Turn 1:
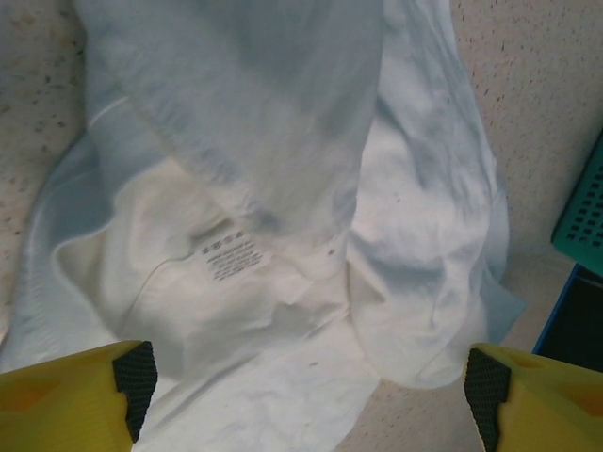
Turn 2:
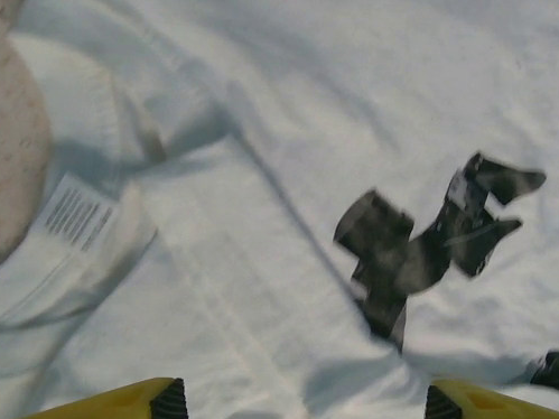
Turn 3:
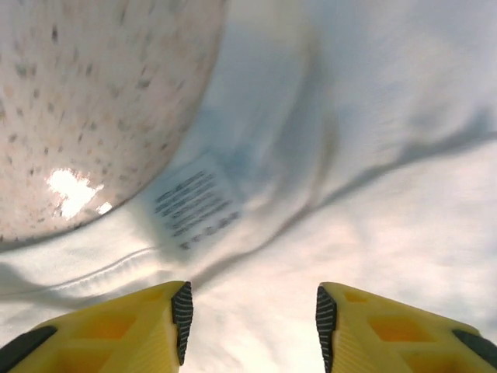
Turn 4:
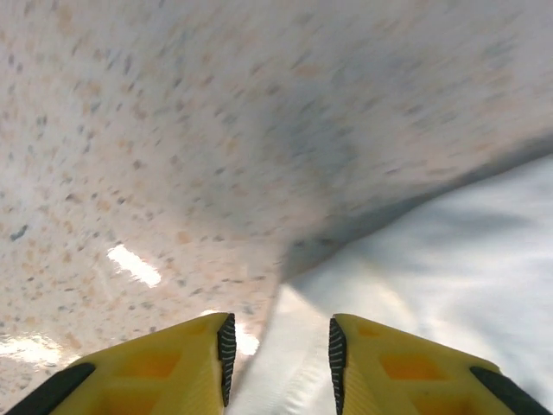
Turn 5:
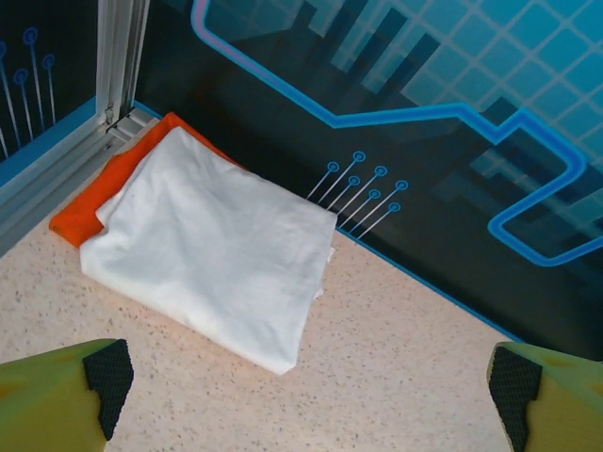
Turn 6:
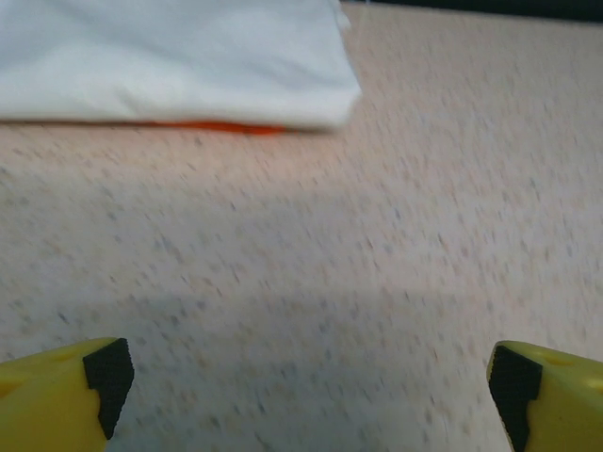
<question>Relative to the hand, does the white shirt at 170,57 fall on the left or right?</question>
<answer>left</answer>
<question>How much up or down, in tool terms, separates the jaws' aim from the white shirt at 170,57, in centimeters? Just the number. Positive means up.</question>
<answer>+6.4</answer>
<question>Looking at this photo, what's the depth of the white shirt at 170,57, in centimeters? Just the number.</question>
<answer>20.1</answer>
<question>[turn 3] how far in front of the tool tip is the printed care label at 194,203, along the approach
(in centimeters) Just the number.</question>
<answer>3.2</answer>
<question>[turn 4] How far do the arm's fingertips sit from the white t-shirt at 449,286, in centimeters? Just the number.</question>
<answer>7.0</answer>
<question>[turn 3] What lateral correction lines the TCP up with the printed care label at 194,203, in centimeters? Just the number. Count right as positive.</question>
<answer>-2.2</answer>
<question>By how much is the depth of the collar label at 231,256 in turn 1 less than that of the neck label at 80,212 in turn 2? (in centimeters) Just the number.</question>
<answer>3.4</answer>
